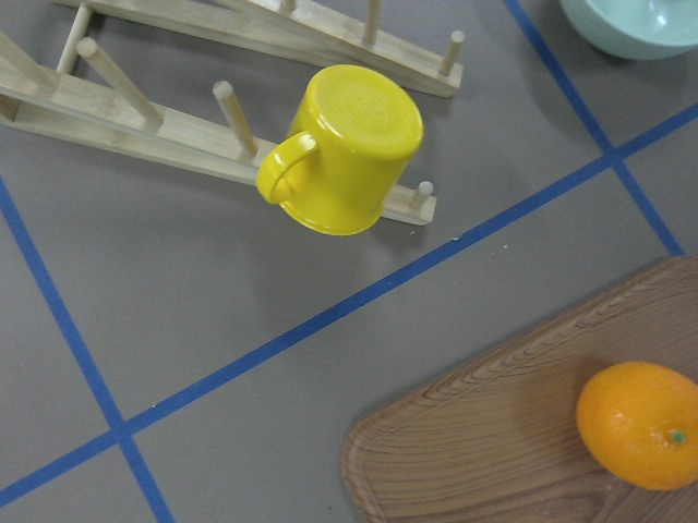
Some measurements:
Can you tell if the point at <522, 230> is more than 8 inches away from the camera? (Y/N)

Y.

Which is closer to the camera if you compare the point at <23, 112> and the point at <40, 101>? Answer in a sentence.

It looks like the point at <40, 101> is nearer.

Determine the distance from the point at <522, 230> to the point at <291, 292>. I need it in inches. Tell me briefly.

Roughly 6.8 inches in a straight line.

Give me the direct distance from the point at <23, 112> to the point at <34, 445>. I need it in inches. Tell me briefly.

About 8.8 inches, straight-line.

